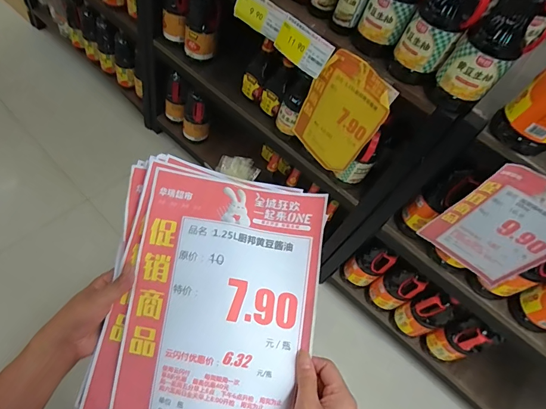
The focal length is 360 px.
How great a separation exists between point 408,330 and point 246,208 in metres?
1.059

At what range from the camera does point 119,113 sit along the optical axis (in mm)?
1906

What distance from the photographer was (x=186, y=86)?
55.35 inches

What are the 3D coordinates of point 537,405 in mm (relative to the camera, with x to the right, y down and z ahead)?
(834, 649, 1292)

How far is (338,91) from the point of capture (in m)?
0.928

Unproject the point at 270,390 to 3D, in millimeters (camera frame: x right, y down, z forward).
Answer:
(-4, 193, 374)

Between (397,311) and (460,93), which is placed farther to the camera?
(397,311)

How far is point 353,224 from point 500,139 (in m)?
0.478

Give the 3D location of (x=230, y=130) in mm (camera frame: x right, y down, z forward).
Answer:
(-187, -311, 1534)

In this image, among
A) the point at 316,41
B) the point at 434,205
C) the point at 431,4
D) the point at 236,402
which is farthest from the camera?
the point at 434,205

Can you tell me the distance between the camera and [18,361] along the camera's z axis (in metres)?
0.328

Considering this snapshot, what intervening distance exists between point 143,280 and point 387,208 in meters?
0.825

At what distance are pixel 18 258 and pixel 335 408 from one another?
1.422m

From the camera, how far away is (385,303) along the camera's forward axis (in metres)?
1.304

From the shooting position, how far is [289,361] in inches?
15.38

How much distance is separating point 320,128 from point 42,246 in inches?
46.33

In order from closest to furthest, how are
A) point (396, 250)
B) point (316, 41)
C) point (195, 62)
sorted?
point (316, 41) → point (396, 250) → point (195, 62)

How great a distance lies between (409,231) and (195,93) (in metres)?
0.886

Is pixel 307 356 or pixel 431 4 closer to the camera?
pixel 307 356

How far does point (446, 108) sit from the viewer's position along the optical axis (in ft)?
2.685

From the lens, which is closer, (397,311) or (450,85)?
(450,85)

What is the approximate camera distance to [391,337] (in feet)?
4.569

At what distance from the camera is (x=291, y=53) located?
3.015 feet
